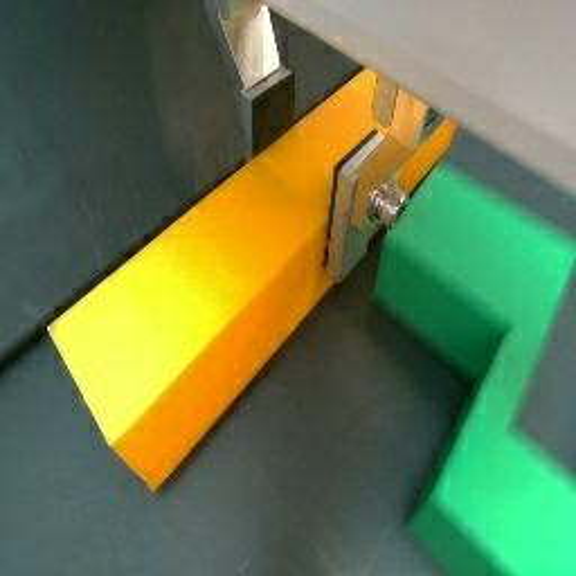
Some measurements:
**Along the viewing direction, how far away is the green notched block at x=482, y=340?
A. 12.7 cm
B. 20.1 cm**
A

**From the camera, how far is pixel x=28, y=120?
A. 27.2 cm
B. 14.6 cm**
B

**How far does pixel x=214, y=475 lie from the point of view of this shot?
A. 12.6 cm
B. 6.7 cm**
A

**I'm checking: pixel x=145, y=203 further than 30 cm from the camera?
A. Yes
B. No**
B

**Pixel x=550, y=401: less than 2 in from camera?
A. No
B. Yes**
A

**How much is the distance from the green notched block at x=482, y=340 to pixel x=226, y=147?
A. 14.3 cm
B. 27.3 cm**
A

